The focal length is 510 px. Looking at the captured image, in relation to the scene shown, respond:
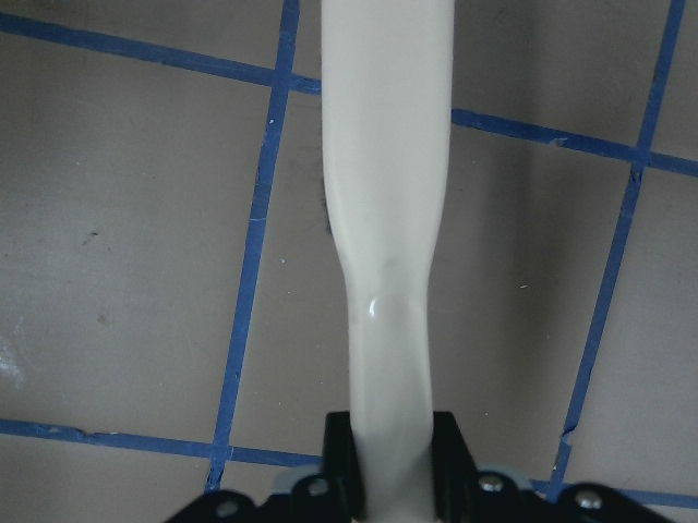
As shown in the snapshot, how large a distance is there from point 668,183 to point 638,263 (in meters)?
0.06

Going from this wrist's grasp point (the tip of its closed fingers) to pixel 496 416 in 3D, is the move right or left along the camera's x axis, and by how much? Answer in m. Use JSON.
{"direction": "right", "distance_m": 0.089}

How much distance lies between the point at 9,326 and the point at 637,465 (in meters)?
0.43

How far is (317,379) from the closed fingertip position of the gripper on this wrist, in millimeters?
177

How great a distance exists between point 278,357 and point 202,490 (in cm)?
10.4

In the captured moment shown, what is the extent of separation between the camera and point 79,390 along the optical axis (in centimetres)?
31.6

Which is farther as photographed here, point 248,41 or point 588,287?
point 588,287

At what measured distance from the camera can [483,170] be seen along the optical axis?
324mm

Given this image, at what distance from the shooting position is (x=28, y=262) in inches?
11.88

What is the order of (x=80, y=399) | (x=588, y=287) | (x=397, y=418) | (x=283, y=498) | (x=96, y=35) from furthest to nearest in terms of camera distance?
(x=588, y=287) > (x=80, y=399) > (x=96, y=35) > (x=397, y=418) > (x=283, y=498)

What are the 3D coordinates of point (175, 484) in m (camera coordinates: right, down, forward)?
(-0.116, 0.146, 0.332)

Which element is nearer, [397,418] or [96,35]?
[397,418]

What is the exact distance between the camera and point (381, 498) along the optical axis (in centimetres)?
13.9

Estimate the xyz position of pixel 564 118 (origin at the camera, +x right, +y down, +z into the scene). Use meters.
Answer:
(0.136, -0.092, 0.324)

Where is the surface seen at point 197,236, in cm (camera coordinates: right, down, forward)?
(-9.4, -1.5, 31.0)

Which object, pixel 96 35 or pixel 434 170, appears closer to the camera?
pixel 434 170

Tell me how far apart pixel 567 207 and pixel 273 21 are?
0.717ft

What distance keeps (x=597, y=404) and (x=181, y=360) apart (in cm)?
28.6

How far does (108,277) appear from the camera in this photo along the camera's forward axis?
0.31 metres

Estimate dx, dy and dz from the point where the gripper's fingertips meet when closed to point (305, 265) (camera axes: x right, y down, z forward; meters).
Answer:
(-0.040, -0.055, 0.160)

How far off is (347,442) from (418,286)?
4.8 centimetres

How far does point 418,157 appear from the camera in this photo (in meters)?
0.14

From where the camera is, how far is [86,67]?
11.39 inches

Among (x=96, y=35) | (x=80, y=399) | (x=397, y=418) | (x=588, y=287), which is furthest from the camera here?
(x=588, y=287)

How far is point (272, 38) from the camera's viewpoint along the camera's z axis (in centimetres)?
29.8

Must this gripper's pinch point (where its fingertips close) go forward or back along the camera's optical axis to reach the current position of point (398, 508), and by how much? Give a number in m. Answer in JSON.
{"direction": "back", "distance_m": 0.021}

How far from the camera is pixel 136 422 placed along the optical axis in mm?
323
